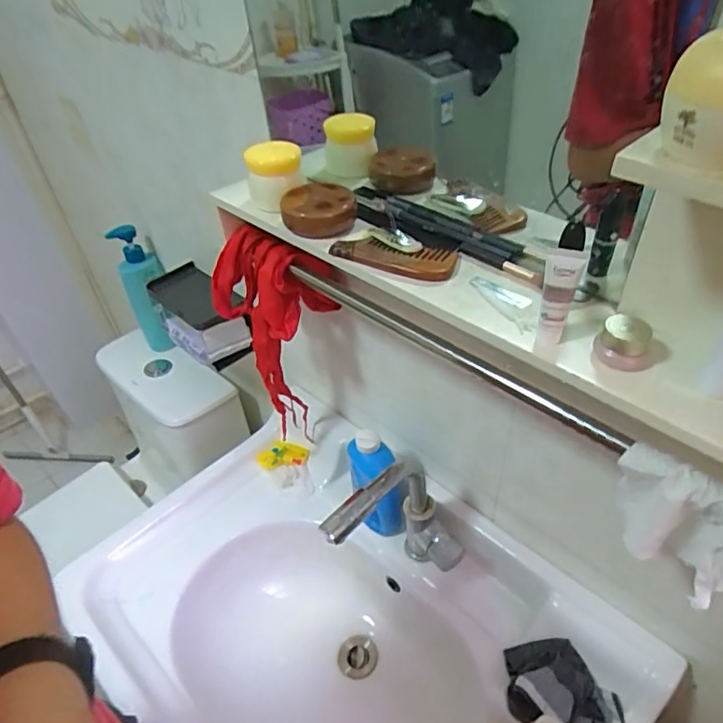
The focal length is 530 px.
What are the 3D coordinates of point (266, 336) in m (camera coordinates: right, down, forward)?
(-0.121, -0.030, 0.709)

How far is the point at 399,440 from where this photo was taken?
2.715 ft

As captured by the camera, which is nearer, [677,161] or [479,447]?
[677,161]

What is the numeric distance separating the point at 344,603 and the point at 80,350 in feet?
5.000

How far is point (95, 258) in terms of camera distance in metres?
1.664

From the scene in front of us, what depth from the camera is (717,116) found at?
0.816 feet

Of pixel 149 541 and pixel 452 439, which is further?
pixel 149 541

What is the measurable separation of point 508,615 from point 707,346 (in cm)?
49.9

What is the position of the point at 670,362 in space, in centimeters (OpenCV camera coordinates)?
(23.0, 0.1, 38.2)

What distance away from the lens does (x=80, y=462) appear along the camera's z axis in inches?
82.57

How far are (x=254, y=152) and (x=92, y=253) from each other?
1.270m

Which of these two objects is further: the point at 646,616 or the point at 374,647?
the point at 374,647

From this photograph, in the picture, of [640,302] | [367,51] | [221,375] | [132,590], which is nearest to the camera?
[640,302]

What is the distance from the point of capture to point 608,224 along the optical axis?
0.424m

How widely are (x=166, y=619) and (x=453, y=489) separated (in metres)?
0.463

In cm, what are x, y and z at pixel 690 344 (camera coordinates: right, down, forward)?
(24.3, -1.2, 38.0)

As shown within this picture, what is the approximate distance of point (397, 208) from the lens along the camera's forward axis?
56.7 cm

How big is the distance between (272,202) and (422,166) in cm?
17.2

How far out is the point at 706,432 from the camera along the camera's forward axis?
1.082 ft

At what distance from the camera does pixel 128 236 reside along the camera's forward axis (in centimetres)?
113.9

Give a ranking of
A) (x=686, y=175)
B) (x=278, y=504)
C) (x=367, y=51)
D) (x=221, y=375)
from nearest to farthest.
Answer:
(x=686, y=175) < (x=278, y=504) < (x=221, y=375) < (x=367, y=51)

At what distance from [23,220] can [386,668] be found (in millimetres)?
1605

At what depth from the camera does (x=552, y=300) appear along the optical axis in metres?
0.378
